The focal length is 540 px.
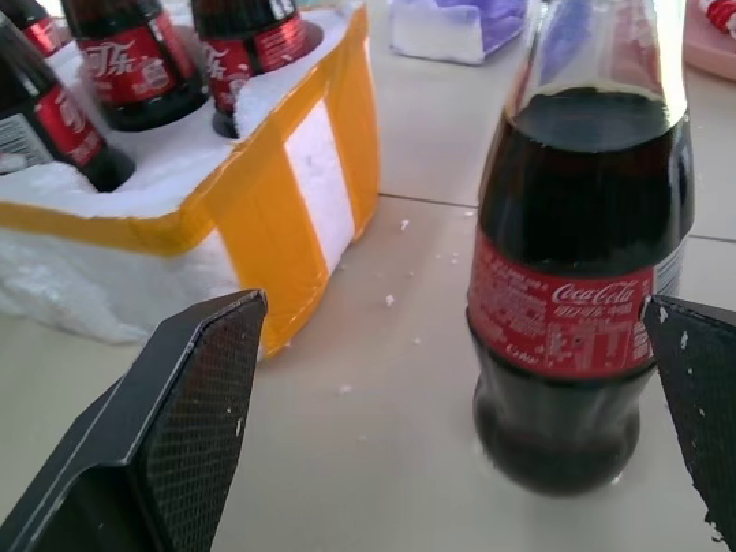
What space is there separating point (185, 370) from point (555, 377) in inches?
4.35

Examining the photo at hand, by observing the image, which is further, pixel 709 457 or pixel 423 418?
pixel 423 418

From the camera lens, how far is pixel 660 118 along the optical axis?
11.0 cm

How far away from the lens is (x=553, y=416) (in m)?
0.164

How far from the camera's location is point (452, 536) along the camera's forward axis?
7.26 inches

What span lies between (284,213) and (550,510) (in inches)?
5.88

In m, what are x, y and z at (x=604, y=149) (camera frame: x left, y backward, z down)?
(-0.050, -0.112, -0.026)

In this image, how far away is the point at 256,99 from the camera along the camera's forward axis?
22.0 cm

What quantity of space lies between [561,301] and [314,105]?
0.147 m

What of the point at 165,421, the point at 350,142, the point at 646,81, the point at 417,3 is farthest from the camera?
the point at 417,3

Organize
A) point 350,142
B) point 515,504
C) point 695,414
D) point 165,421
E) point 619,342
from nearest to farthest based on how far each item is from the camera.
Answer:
point 165,421 < point 695,414 < point 619,342 < point 515,504 < point 350,142

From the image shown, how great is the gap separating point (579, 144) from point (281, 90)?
0.469ft

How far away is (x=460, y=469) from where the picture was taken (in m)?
0.201

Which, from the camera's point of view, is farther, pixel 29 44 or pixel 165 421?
pixel 29 44

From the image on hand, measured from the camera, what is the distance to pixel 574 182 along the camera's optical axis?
0.116m

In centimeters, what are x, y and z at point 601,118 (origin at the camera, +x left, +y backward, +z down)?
(-4.9, -11.1, -3.3)

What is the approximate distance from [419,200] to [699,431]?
246mm

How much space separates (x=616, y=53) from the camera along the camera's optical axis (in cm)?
10.6

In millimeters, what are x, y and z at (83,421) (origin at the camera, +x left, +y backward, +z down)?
(32, -61, 17)

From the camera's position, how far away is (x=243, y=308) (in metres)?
0.088

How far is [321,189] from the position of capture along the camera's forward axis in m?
0.246

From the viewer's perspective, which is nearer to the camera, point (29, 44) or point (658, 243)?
point (658, 243)

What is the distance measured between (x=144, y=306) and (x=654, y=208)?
187mm
